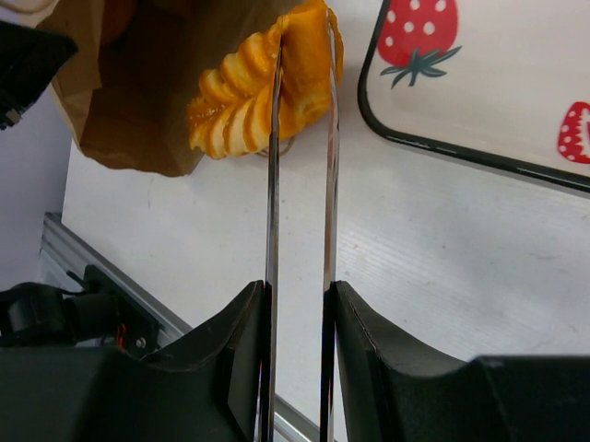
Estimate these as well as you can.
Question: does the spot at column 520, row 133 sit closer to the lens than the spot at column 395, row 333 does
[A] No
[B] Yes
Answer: [A]

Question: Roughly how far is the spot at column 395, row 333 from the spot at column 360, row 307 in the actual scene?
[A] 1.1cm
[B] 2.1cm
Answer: [B]

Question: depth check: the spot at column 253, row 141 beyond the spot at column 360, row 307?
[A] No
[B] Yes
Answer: [B]

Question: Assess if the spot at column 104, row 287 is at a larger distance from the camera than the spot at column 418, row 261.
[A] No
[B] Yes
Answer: [B]

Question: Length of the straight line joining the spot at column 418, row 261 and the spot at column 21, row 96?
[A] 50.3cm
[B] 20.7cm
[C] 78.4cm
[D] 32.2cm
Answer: [D]

